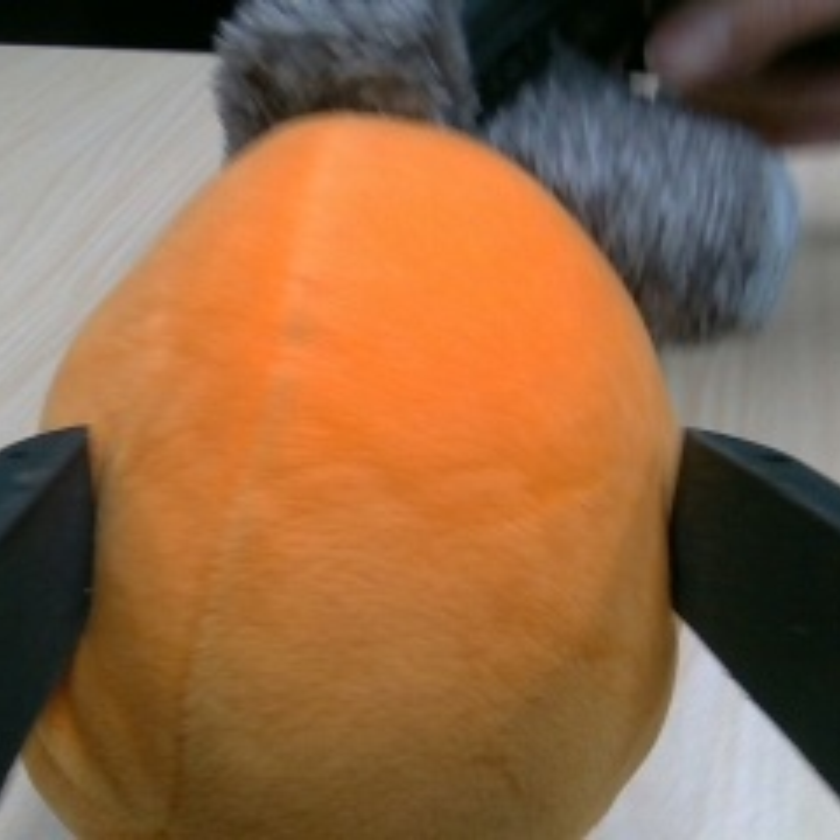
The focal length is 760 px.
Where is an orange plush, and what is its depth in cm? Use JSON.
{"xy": [362, 386], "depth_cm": 8.2}
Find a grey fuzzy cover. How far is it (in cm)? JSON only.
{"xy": [677, 190], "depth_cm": 14.7}
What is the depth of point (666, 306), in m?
0.149
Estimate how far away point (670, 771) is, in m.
0.155
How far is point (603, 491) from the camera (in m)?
0.089
